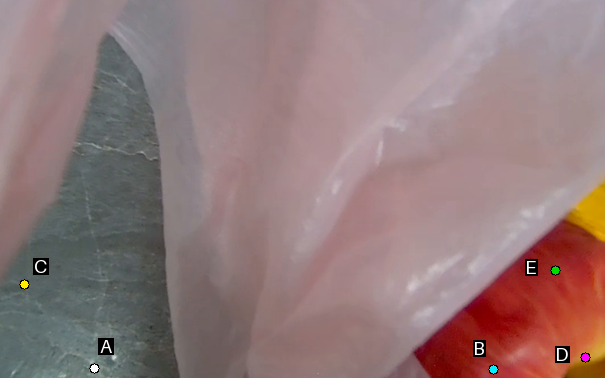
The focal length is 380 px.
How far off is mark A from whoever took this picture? 0.112 meters.
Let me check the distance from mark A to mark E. 0.125 meters.
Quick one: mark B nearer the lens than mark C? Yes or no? Yes.
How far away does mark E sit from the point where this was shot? 0.094 meters.
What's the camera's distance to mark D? 0.094 meters.
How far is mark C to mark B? 0.124 meters.
